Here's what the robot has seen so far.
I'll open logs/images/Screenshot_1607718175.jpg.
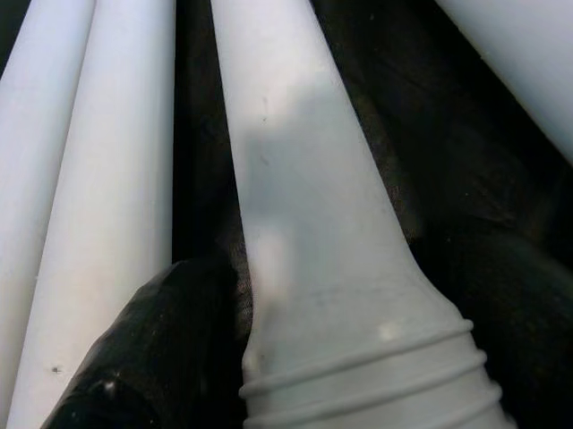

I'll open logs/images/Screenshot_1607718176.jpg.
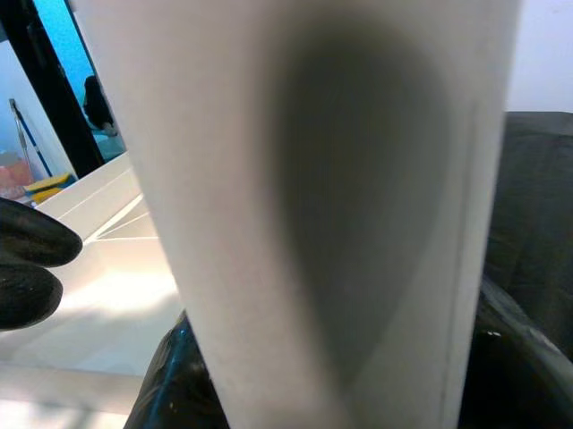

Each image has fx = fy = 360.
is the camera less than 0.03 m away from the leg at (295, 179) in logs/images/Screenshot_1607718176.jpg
No

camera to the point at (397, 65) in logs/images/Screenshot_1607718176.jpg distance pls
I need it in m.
0.041 m

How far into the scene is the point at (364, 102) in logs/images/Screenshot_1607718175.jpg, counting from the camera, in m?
0.124 m

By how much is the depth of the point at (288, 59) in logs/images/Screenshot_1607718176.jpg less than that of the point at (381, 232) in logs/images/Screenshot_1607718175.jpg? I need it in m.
0.043 m

